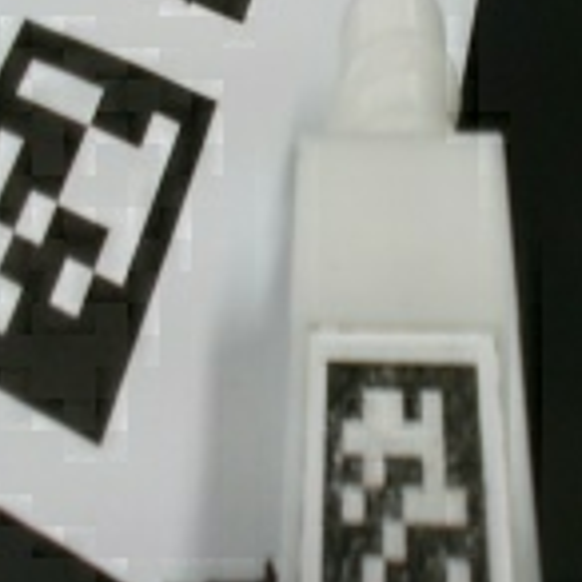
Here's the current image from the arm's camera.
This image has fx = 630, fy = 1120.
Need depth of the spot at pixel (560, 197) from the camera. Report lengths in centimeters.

12.1 cm

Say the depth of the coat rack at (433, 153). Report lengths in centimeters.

no coat rack in this image

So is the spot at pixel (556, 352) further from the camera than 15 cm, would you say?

no

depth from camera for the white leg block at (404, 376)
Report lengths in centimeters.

7.0 cm

